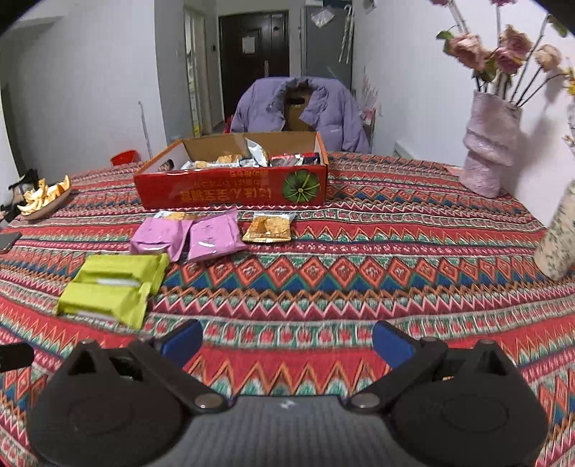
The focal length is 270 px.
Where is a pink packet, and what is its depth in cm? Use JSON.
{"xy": [214, 235], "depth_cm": 32.9}
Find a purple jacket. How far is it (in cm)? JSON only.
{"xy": [332, 111], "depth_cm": 105.0}
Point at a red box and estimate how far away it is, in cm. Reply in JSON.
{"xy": [302, 185], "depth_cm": 39.7}
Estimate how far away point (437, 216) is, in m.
0.41
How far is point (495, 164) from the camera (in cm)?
43.3
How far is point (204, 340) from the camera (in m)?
0.23
